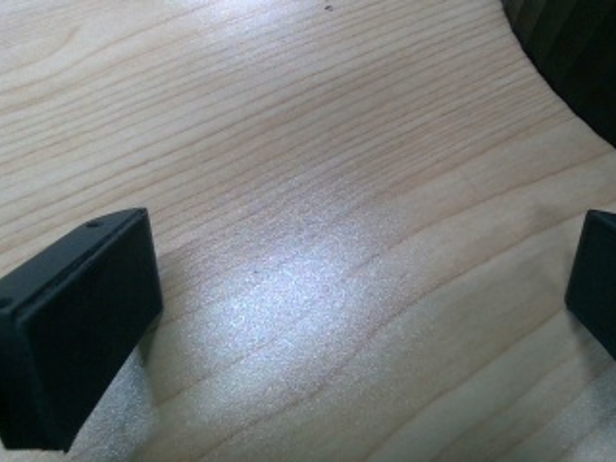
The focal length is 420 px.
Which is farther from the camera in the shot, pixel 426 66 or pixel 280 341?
pixel 426 66

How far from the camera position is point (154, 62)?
0.414ft

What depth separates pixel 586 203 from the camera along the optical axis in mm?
102

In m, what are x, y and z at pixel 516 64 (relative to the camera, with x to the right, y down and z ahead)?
(0.063, -0.050, 0.121)

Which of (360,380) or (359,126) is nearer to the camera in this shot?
(360,380)

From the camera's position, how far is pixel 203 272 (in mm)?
100

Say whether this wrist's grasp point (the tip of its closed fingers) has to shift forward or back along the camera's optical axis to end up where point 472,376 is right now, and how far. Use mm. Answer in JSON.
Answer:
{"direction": "back", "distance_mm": 19}

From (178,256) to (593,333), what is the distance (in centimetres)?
9.4

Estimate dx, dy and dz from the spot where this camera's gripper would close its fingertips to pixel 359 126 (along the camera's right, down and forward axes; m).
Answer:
(0.002, -0.024, 0.007)

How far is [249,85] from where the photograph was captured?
121 mm

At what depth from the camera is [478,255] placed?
0.322ft

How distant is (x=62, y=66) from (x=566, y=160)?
146mm

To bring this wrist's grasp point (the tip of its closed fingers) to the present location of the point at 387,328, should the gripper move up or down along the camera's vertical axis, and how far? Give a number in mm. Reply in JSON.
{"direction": "down", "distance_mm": 26}

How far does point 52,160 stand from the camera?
11.4 cm

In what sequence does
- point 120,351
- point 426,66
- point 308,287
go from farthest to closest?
point 426,66
point 308,287
point 120,351

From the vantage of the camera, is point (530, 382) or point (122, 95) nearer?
point (530, 382)

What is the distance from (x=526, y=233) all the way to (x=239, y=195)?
0.237ft

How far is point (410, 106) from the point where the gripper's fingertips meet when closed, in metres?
0.036

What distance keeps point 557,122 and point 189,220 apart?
0.103 meters

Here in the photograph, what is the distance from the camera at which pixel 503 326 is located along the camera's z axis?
91 mm

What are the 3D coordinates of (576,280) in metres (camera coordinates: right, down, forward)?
(0.057, 0.010, 0.084)

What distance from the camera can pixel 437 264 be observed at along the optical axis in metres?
0.098

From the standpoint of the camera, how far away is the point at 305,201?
4.17 inches

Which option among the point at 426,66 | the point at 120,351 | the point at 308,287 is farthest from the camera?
the point at 426,66

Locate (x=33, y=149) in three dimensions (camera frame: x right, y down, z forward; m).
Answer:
(-0.073, -0.022, 0.116)

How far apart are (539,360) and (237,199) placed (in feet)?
0.262

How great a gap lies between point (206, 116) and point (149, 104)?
17 mm
